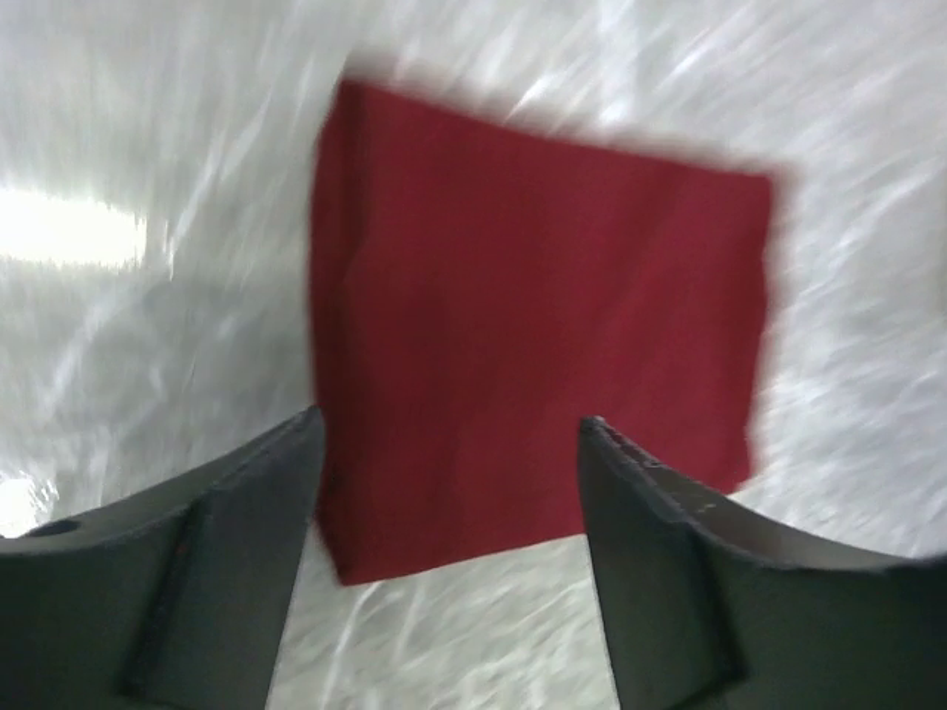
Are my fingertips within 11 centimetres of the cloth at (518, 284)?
no
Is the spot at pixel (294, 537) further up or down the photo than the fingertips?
down
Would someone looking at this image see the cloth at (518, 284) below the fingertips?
no
